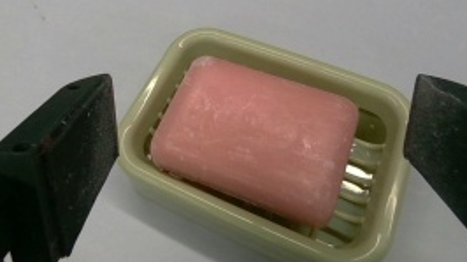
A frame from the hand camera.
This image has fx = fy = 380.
How wide does the hand have to open to take the pink soap bar?
A) 5 cm
B) 2 cm
A
How wide does the hand have to open to take the pale green soap dish?
A) 12 cm
B) 6 cm
A
Along whichever side is longest, how long is the pink soap bar?
A) 26 cm
B) 17 cm
C) 7 cm
D) 11 cm
C
What's the z-distance of the pink soap bar from the camera?
A) 5 cm
B) 27 cm
C) 15 cm
D) 8 cm
C
How far are the pale green soap dish located at (332, 254) and the pink soap bar located at (253, 138) from each other?
A) 5 cm
B) 10 cm
A
Could you estimate how far the pale green soap dish is from the camera?
A) 23 cm
B) 5 cm
C) 14 cm
D) 8 cm
C
